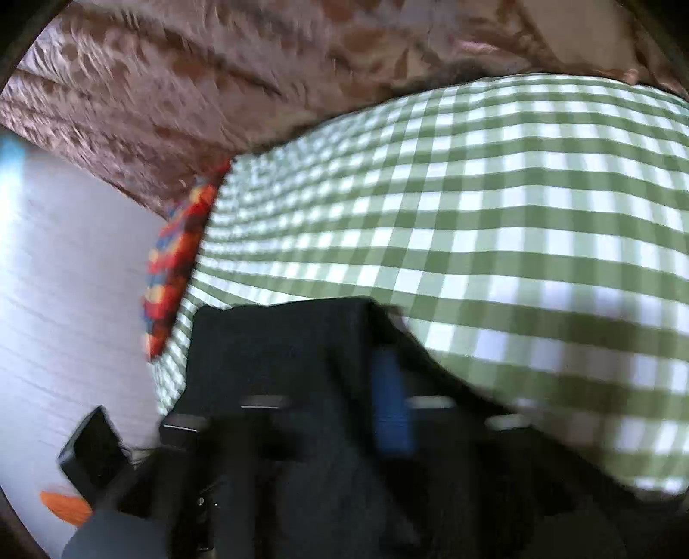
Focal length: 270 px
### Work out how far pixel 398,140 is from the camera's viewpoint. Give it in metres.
The depth is 0.201 m.

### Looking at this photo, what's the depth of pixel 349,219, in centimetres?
I'd estimate 20.5 cm.

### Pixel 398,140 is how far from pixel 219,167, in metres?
Around 0.423 m, point to point.

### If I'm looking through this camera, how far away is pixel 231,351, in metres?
It's 0.237 m away.

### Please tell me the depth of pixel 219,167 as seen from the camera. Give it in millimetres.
Roughly 466 mm from the viewpoint.

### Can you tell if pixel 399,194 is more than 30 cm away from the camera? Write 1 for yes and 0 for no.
0

